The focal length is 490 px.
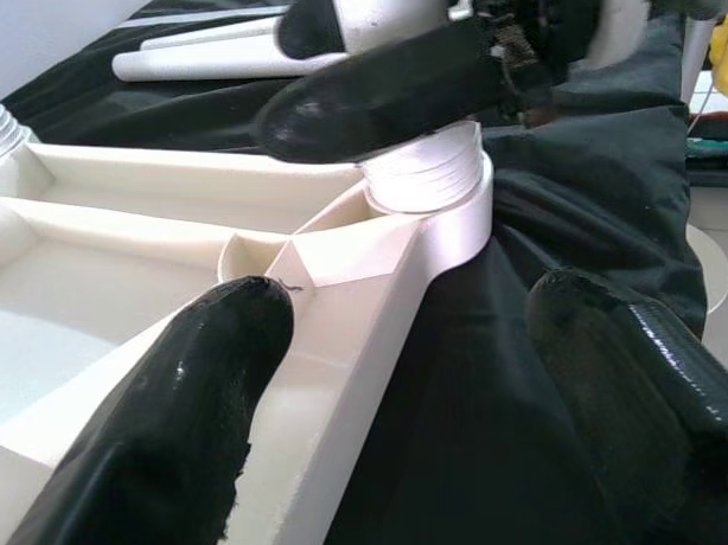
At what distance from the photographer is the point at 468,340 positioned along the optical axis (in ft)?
0.650

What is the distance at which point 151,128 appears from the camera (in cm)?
40.2

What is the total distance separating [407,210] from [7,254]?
256mm

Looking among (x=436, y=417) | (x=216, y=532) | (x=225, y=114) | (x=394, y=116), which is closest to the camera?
(x=216, y=532)

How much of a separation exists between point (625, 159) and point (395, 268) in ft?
0.486

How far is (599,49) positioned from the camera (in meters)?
0.129

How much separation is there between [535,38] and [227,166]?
165mm

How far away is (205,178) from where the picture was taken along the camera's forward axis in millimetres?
258

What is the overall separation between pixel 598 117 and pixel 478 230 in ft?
0.405

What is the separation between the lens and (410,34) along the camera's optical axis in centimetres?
14.4

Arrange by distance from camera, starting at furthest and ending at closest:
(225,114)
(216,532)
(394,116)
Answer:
(225,114) → (394,116) → (216,532)

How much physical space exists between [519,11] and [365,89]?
47 mm

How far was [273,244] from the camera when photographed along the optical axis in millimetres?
204

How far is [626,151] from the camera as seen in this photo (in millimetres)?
252

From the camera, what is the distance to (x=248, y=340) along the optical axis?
0.261 feet

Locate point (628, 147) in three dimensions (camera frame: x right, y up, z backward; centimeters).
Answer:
(14.1, 6.7, -25.4)

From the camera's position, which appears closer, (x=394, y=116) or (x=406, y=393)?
(x=394, y=116)

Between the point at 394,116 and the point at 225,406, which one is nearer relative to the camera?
the point at 225,406

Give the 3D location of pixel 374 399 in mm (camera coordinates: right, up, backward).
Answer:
(4, -48, -182)

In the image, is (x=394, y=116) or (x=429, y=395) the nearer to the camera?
(x=394, y=116)

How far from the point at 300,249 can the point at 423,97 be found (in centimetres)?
9.1

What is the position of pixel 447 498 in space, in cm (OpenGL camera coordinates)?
(2.8, -7.6, -16.1)

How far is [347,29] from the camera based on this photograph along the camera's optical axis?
0.153m
